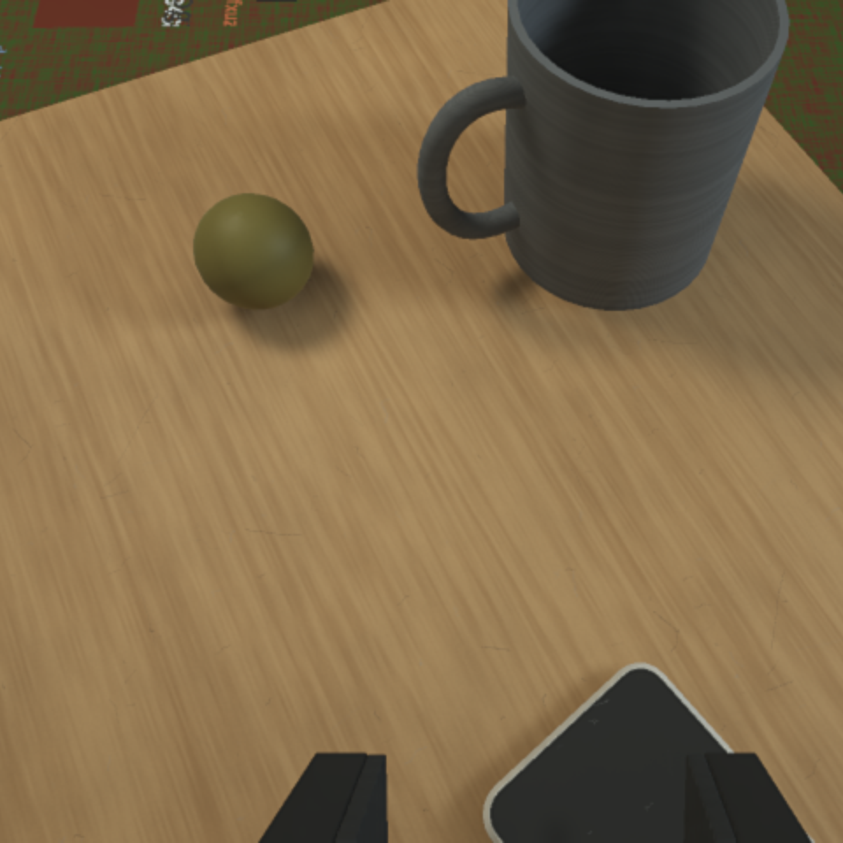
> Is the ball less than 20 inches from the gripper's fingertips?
yes
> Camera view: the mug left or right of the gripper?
right
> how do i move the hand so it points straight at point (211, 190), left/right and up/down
left 5.4 inches / up 4.7 inches
